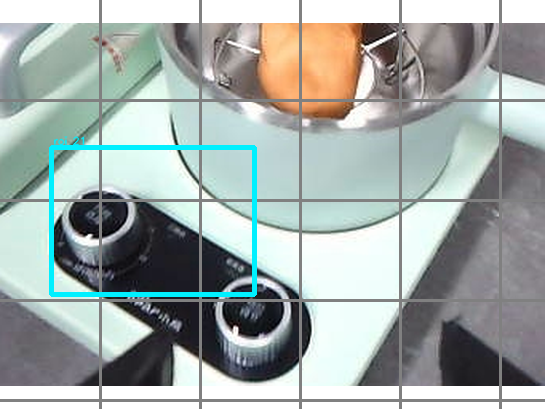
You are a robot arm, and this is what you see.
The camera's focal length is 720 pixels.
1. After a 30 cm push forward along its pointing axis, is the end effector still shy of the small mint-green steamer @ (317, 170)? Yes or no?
No.
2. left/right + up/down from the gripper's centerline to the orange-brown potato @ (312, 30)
Adjust 0.3 cm right and 1.7 cm up.
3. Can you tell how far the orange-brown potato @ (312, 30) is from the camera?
Looks like 32.0 cm.
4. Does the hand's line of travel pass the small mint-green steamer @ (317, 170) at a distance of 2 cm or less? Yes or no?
No.
